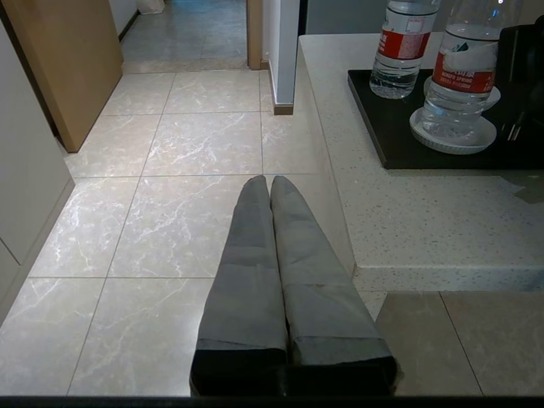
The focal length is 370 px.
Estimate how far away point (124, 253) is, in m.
1.502
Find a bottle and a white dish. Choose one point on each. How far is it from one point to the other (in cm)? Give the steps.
Bottle: pixel (416, 29), depth: about 48.6 cm
White dish: pixel (441, 146), depth: about 45.4 cm
Difference across the image: about 16.0 cm
Depth difference = 48.6 - 45.4 = 3.2 cm
Total distance = sqrt(difference across the image^2 + depth difference^2) = sqrt(16.0^2 + 3.2^2) = 16.3 cm
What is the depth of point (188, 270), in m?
1.433
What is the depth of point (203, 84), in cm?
270.4
